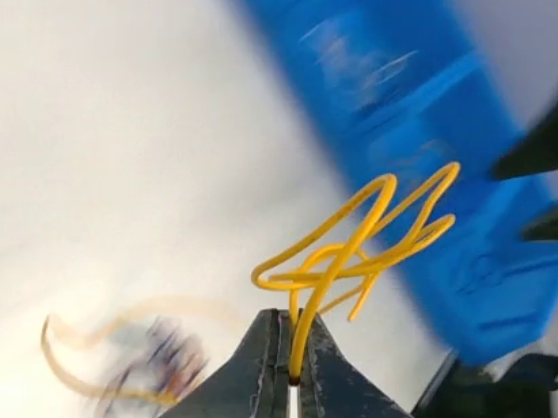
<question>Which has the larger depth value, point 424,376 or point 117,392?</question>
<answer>point 424,376</answer>
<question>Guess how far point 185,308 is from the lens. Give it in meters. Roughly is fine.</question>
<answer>0.51 m</answer>
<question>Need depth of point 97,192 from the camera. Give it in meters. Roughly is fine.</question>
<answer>0.49 m</answer>
